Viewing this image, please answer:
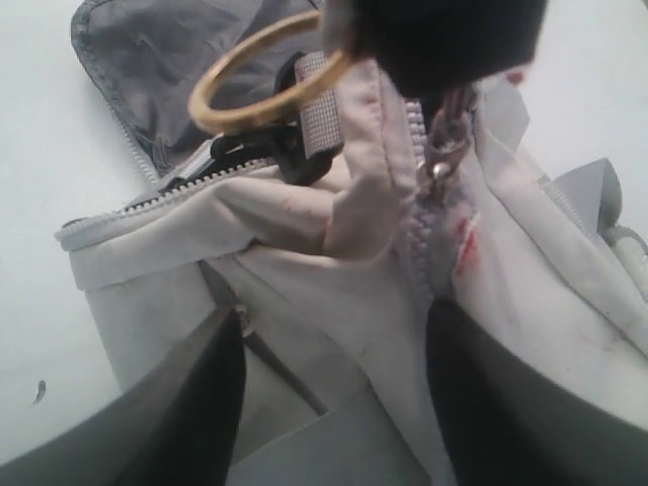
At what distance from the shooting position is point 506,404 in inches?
2.94

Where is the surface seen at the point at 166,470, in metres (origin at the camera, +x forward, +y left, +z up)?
(0.069, 0.021, -0.034)

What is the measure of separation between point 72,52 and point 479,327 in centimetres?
34.3

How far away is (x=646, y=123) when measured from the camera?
18.16 inches

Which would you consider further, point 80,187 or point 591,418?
point 80,187

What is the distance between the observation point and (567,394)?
7.6cm

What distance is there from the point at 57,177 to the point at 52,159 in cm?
1.3

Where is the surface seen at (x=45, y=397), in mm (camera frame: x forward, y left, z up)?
(267, 147, -94)

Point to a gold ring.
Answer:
(264,76)

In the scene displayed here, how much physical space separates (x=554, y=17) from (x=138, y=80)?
15.20 inches

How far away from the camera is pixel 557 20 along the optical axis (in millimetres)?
481

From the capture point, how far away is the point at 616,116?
1.489 feet

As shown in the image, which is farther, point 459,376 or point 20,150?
point 20,150

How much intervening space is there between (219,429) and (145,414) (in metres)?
0.026

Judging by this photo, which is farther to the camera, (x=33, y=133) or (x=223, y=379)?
(x=33, y=133)

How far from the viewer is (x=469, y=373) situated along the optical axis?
0.296 feet

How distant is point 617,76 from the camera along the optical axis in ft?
1.557

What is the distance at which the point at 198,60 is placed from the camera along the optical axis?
349 millimetres
